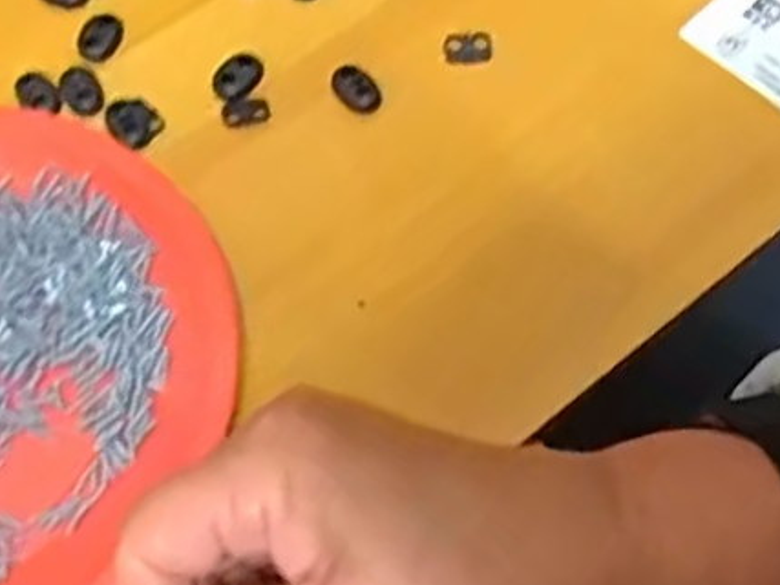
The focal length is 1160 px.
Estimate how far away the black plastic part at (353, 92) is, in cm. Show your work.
Endpoints: (336, 69), (377, 110)
Real size: about 2.2 cm
Size in pixels = sqrt((377 - 336)^2 + (110 - 69)^2) = 58 px
Distance = focal length * real size / size in pixels = 1160 * 2.2 / 58 = 44.0 cm
